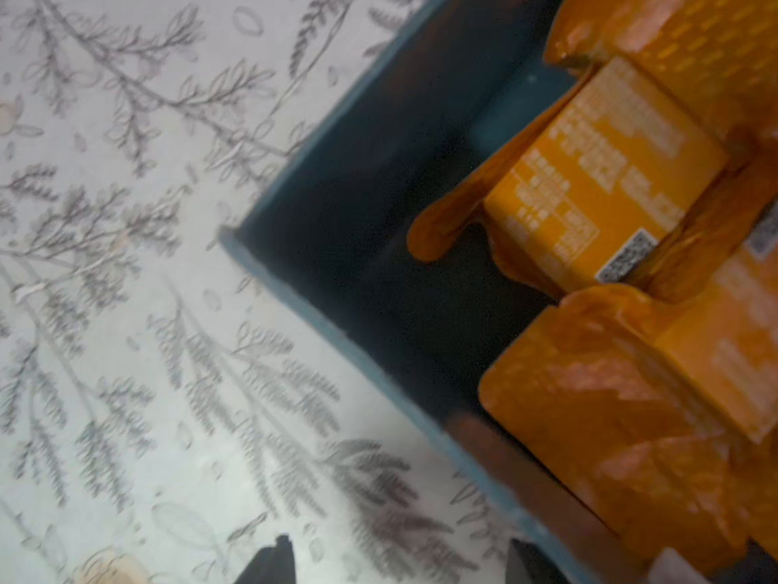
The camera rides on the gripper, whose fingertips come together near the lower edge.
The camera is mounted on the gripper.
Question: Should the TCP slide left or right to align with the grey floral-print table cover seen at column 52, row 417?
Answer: left

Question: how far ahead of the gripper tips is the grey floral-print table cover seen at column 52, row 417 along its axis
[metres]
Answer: 0.046

